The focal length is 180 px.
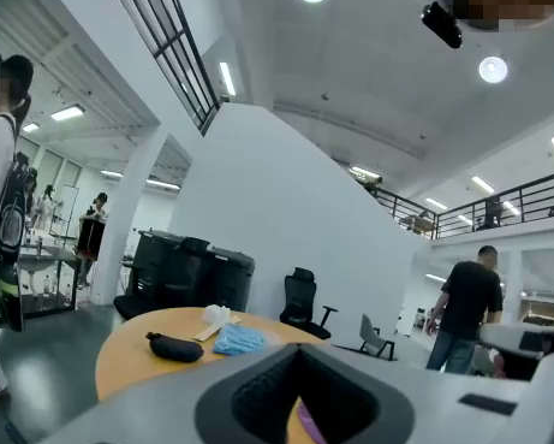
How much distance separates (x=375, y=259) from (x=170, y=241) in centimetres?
276.3

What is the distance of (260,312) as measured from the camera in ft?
7.64

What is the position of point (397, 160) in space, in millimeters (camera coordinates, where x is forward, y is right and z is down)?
(5754, 4275, -2395)

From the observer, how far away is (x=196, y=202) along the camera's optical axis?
9.135ft

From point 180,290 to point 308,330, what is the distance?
142.4 centimetres

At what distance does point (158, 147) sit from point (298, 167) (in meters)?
2.00

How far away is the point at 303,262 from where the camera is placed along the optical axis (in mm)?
2491

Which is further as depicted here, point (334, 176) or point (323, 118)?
point (323, 118)

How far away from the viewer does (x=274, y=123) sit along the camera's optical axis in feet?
9.99

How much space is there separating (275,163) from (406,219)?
4.02 m

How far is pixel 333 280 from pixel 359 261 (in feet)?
1.67

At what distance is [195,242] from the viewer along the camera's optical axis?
1.77 meters

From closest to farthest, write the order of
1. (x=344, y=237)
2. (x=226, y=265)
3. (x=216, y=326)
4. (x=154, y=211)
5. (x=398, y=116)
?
(x=216, y=326) → (x=226, y=265) → (x=344, y=237) → (x=398, y=116) → (x=154, y=211)

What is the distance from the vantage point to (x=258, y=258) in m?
2.52

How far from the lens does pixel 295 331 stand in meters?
0.93

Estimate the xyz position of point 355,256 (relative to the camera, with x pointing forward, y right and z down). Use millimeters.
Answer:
(2499, 1161, 500)

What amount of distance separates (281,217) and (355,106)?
4607 mm

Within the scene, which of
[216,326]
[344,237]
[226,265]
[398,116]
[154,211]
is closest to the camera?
[216,326]

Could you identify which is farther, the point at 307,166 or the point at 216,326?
the point at 307,166

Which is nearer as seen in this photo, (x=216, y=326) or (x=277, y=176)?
(x=216, y=326)

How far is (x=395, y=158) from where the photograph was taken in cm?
568.7

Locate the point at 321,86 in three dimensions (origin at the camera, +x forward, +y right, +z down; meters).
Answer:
(4.631, 1.152, -3.944)

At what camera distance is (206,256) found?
176.2cm
